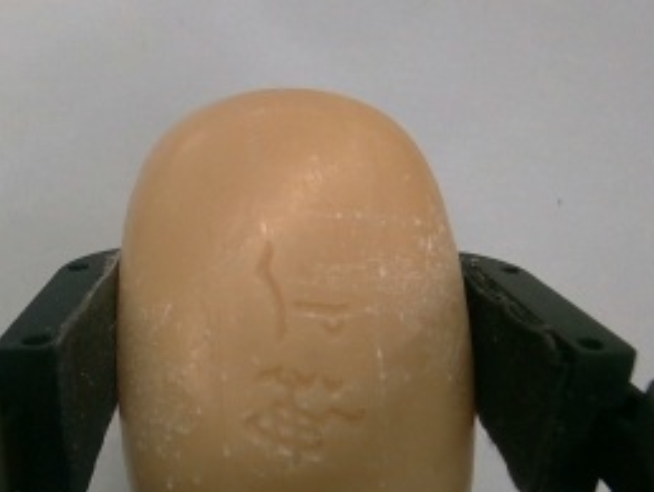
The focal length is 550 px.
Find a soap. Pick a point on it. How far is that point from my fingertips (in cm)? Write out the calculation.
Where the fingertips would meet: at (278, 280), depth ≈ 10.8 cm
Soap: at (295, 379), depth ≈ 7.8 cm
Ahead = object depth - fingertip depth = 7.8 - 10.8 = -3.0 cm
Right of the fingertips ≈ 0.1 cm
Down from the fingertips ≈ 1.5 cm
Total distance = sqrt(ahead^2 + right^2 + down^2) = sqrt((-3.0)^2 + 0.1^2 + 1.5^2) = 3.4 cm
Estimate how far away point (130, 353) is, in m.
0.09
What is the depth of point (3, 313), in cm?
16.4
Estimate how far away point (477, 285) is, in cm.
9.4
